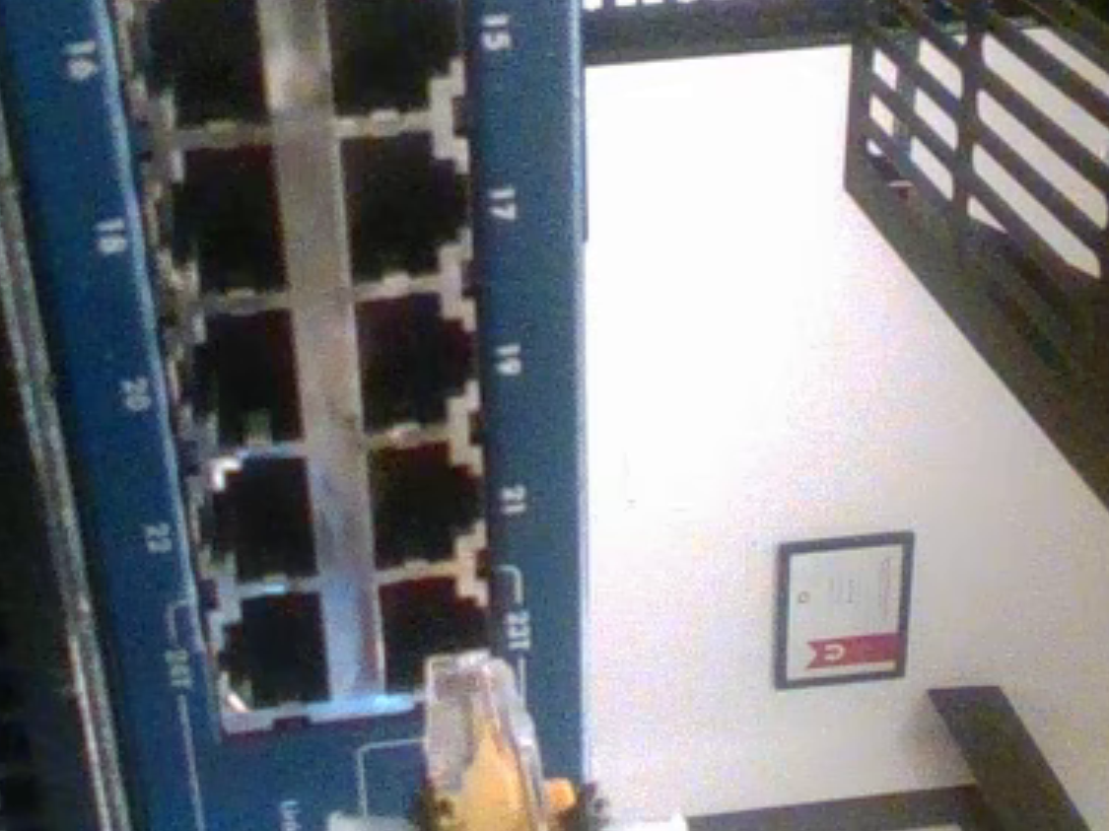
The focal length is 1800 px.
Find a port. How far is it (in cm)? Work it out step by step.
Pixel: (406, 196)
Opposite edges: (399, 138), (413, 273)
Size in pixels = √((413 − 399)² + (273 − 138)²) = 136 px
True size ≈ 1.2 cm
Distance from the camera = focal length × true size ÷ size in pixels = 1800 × 1.2 ÷ 136 = 15.9 cm
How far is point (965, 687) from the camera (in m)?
6.239
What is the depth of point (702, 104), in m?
4.616
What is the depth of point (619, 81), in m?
4.541
